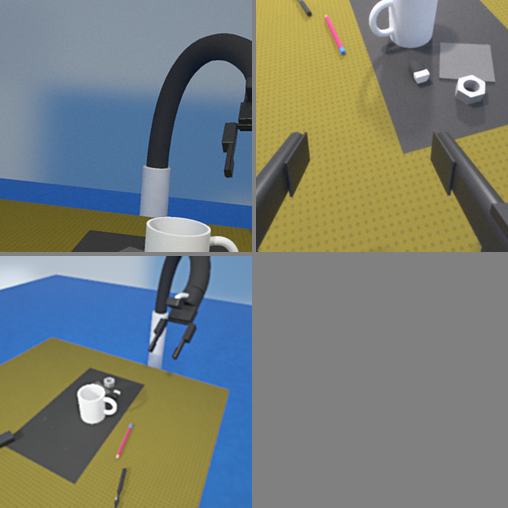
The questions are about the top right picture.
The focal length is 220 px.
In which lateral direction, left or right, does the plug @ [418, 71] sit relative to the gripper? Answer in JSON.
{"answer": "right"}
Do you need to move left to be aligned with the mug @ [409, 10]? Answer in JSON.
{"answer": false}
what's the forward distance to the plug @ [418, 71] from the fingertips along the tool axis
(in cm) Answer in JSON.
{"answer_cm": 17.5}
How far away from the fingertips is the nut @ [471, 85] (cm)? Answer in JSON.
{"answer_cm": 21.0}
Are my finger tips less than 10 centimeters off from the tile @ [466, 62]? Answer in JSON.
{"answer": false}
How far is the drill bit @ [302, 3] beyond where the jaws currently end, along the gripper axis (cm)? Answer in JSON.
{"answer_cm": 35.6}
